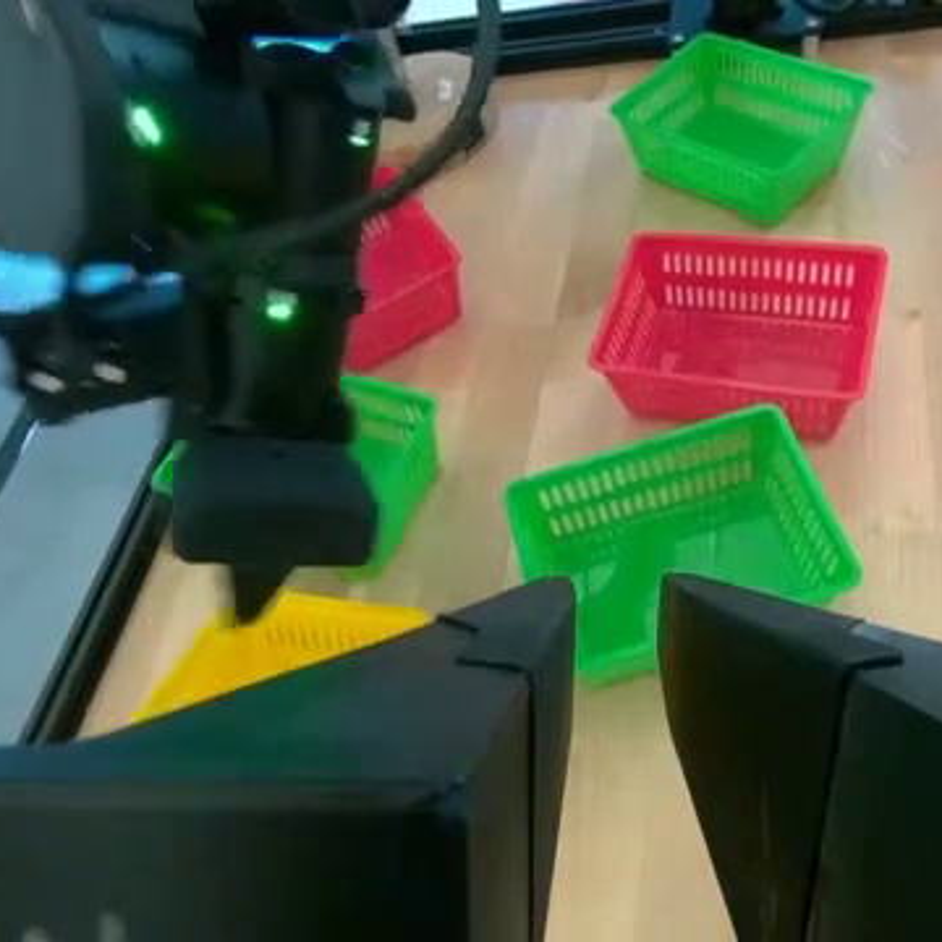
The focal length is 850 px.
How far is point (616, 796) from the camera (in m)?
0.405
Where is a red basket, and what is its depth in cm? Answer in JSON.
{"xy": [741, 317], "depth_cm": 56.5}
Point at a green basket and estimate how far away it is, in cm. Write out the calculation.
Location: (741, 116)
Edges: (645, 82), (839, 162)
Size in pixels = sqrt((839 - 645)**2 + (162 - 82)**2) = 210 px
Real size ~ 16.3 cm
Distance = focal length * real size / size in pixels = 850 * 16.3 / 210 = 66.0 cm
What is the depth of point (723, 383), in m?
0.474
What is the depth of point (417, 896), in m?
0.036
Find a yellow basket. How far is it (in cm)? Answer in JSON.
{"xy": [310, 629], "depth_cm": 43.0}
